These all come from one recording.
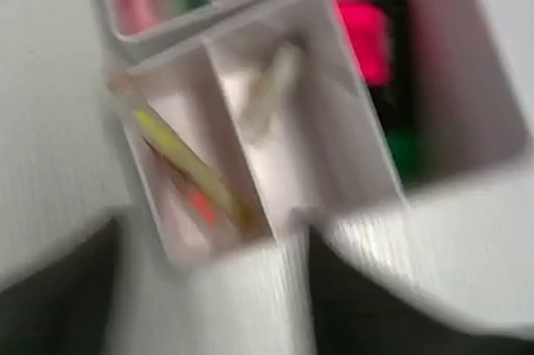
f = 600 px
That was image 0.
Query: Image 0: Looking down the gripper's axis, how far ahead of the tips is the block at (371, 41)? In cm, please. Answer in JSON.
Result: {"result_cm": 12.9}
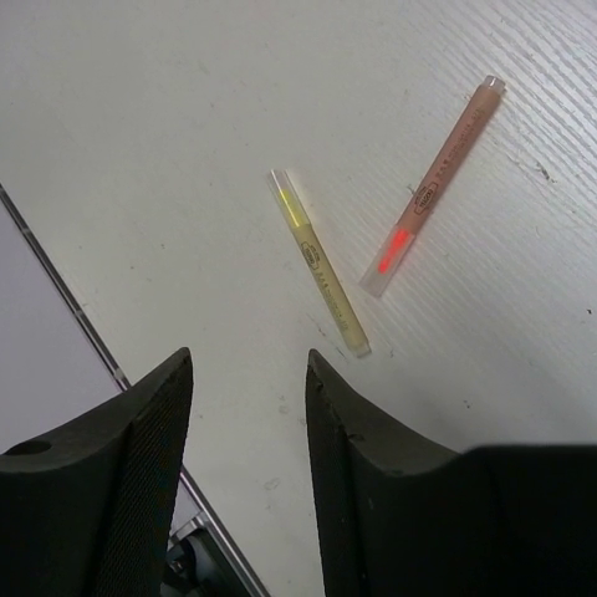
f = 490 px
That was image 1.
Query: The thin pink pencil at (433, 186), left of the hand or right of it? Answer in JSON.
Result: {"result": "right"}
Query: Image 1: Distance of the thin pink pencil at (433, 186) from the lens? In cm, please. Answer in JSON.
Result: {"result_cm": 24.4}
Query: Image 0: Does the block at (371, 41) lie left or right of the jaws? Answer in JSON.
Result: {"result": "right"}
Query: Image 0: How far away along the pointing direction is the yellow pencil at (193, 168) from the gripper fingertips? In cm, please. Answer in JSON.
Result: {"result_cm": 9.9}
